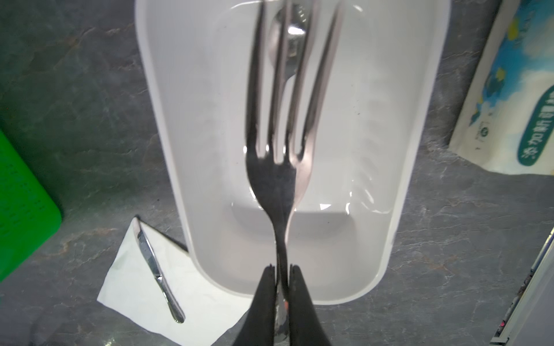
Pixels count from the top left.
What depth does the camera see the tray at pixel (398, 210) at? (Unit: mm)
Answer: Depth: 132 mm.
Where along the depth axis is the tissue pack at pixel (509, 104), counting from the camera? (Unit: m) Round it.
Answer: The depth is 0.12 m.
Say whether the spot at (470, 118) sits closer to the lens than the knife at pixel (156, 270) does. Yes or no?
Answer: yes
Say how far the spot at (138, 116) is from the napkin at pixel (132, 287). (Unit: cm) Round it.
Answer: It comes to 26 cm.
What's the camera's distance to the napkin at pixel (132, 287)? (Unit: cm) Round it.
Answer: Around 30 cm.
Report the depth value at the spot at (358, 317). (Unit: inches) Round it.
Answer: I'd estimate 11 in.
